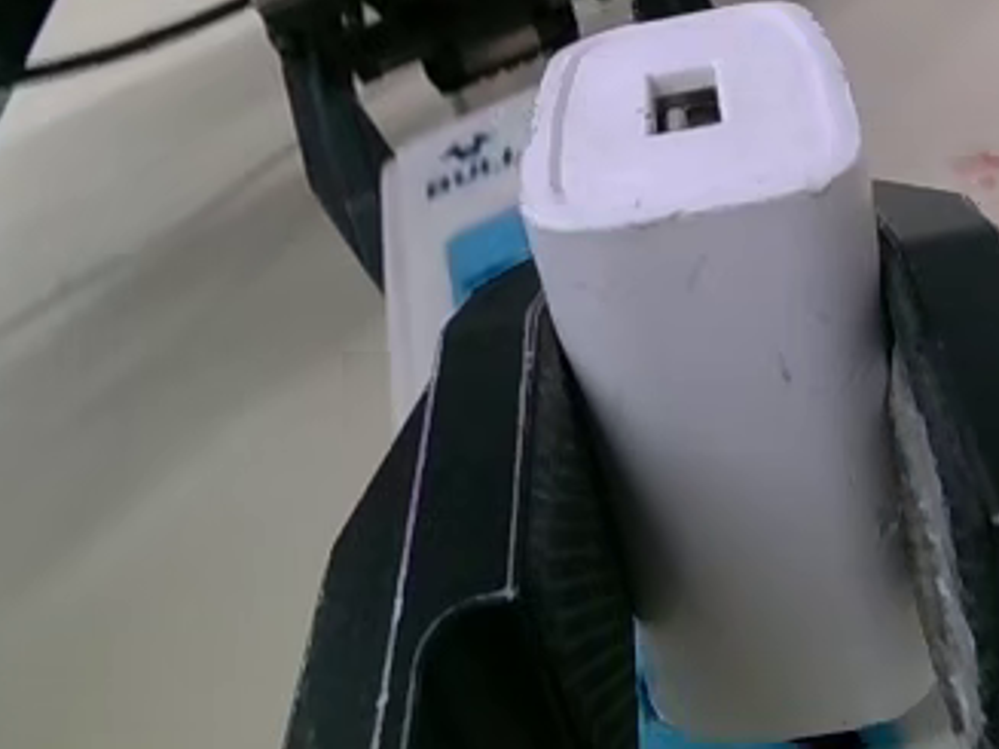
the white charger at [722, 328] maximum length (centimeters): 5.4
